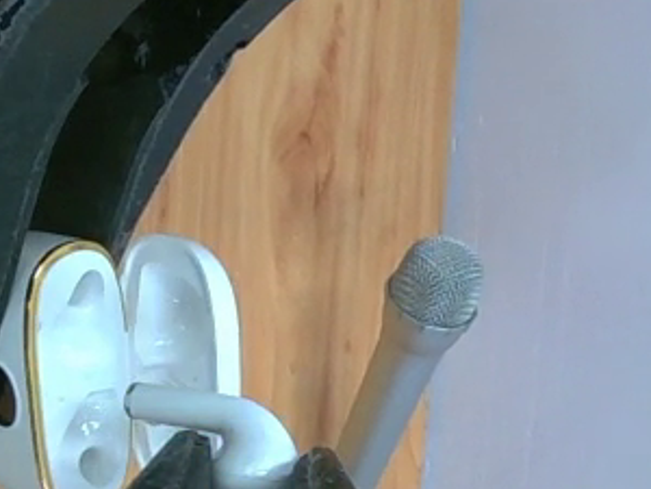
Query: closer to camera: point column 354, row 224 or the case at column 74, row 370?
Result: The case at column 74, row 370 is in front.
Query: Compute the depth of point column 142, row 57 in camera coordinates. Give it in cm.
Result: 15.5cm or so.
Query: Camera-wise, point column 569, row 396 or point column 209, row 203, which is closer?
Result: Point column 209, row 203, I think.
